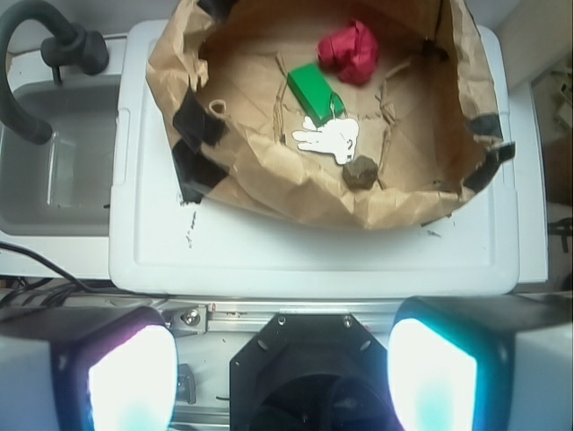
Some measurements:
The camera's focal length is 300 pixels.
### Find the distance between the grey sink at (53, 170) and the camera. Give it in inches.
12.8

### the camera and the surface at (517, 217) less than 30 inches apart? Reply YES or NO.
YES

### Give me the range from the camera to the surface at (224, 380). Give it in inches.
11.5

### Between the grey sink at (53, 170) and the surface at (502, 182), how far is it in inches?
19.4

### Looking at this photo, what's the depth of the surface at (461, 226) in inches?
11.3

